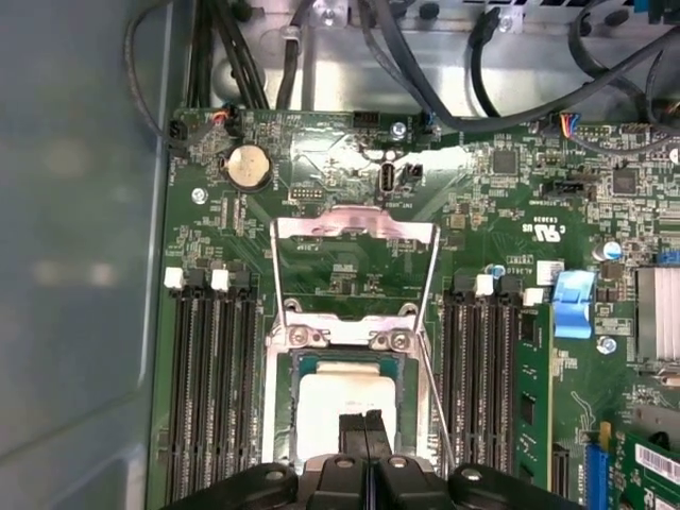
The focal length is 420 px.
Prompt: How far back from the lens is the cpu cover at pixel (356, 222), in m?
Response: Roughly 0.150 metres from the viewpoint.

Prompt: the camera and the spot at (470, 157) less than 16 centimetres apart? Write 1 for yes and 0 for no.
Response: 0

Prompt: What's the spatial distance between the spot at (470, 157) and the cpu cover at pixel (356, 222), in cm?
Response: 8.6 centimetres

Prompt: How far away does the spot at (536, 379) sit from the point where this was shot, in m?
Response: It's roughly 0.172 metres from the lens.

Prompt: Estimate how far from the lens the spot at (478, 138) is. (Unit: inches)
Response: About 8.0 inches.

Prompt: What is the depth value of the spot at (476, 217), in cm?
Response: Looks like 20.0 centimetres.

